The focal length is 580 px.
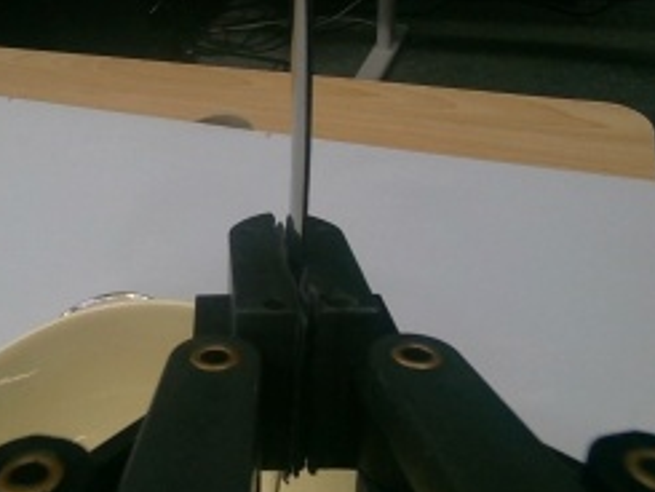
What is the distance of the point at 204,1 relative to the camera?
1.839 metres

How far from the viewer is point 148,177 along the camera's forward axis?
1.039 feet

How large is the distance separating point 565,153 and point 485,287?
0.133 meters

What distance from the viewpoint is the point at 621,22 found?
5.625 feet

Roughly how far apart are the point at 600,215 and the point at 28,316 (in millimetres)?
265

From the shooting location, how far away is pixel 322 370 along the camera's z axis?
7.9cm

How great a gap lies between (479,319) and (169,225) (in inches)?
5.98

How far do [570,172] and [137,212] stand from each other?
21.9 cm

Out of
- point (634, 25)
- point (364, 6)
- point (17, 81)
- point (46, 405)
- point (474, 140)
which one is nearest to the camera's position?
point (46, 405)

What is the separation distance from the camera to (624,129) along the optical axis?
36.3 centimetres

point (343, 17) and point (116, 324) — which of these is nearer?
point (116, 324)

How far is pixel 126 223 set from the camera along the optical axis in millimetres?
291

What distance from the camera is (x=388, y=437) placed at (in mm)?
68

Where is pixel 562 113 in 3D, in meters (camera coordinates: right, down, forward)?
(0.140, -0.081, 0.377)

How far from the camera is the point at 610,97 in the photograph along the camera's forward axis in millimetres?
1473

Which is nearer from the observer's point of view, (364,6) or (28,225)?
(28,225)

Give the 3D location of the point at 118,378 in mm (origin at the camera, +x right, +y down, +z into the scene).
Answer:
(-65, 41, 174)
